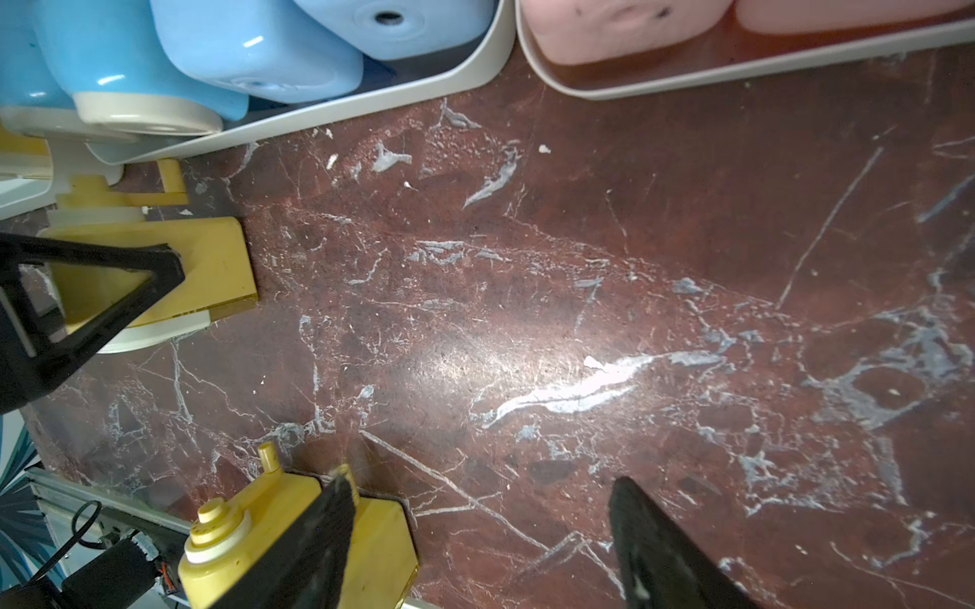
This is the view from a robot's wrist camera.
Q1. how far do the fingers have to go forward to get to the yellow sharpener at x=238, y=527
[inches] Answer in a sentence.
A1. I'd say 3 in.

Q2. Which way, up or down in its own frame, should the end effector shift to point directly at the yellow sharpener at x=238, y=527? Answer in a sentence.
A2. The gripper should go down.

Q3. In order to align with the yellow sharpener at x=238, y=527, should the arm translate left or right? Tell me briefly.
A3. From what I can see, left.

